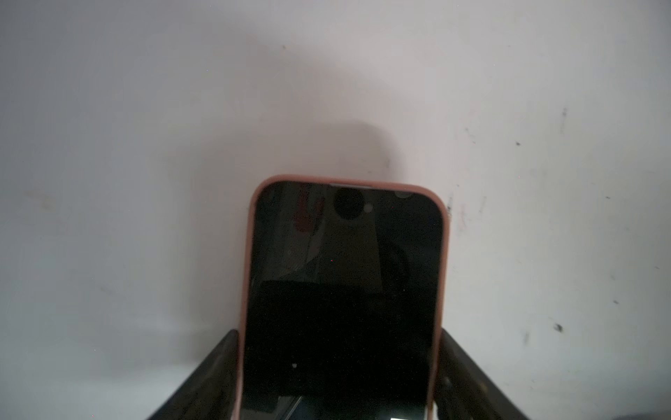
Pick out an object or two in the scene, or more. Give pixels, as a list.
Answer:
- phone (341,291)

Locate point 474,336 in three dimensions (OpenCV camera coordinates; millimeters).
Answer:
(70, 61, 118)

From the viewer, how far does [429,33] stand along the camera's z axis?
105 mm

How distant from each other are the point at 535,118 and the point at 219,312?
171mm

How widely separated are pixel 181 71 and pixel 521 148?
0.508 feet

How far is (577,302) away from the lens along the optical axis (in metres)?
0.13

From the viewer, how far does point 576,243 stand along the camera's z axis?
13.0cm

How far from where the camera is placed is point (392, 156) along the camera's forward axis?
0.337ft

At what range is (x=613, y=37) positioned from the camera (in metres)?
0.13

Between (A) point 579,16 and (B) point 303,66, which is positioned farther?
(A) point 579,16

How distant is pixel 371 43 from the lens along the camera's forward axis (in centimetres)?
9.9

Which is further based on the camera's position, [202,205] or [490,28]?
[490,28]

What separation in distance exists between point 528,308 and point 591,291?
0.05 m

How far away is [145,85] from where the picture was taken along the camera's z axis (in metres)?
0.08

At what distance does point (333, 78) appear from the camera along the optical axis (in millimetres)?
96

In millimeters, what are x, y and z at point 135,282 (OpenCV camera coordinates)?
(-72, 26, 85)
